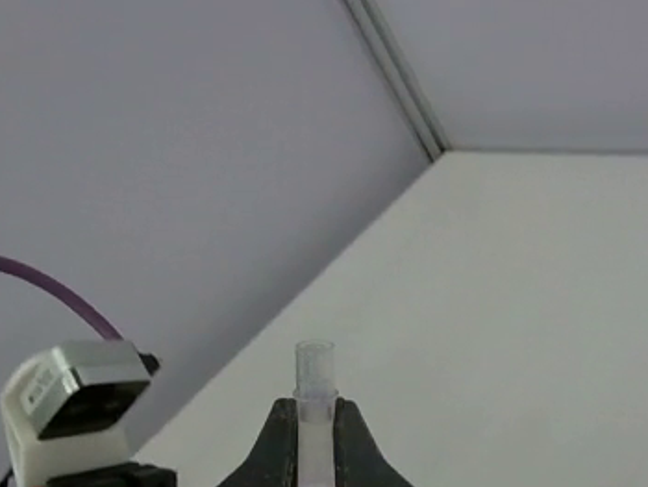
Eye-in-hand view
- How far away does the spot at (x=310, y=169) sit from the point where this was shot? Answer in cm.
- 94.5 centimetres
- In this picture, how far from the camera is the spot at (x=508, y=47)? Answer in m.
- 0.803 metres
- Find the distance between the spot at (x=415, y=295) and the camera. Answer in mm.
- 744 millimetres
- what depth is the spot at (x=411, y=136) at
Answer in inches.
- 40.3 inches
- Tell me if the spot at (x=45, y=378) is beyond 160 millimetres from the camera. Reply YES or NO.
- YES
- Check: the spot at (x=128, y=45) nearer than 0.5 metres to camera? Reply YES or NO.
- NO
